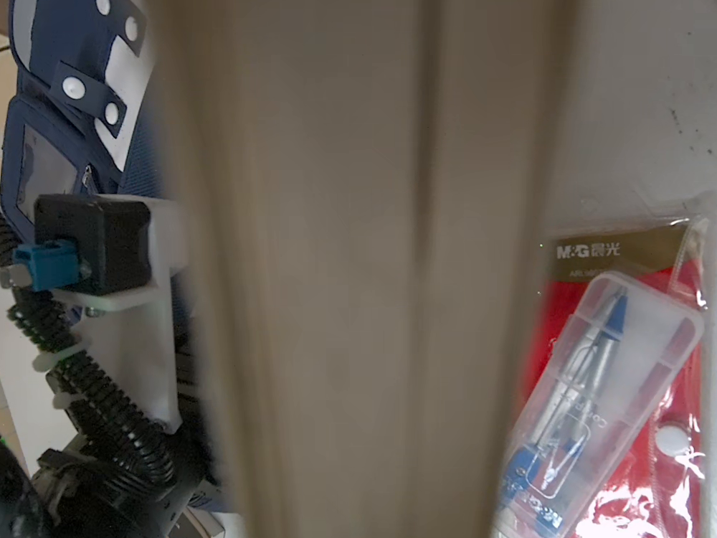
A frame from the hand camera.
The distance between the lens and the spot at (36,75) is 37.5 centimeters.
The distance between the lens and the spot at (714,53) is 18.4 centimeters.
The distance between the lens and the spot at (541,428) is 22.6 centimeters.
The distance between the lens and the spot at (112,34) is 34.9 centimeters.
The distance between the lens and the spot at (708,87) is 18.6 centimeters.
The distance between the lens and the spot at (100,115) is 35.9 centimeters.
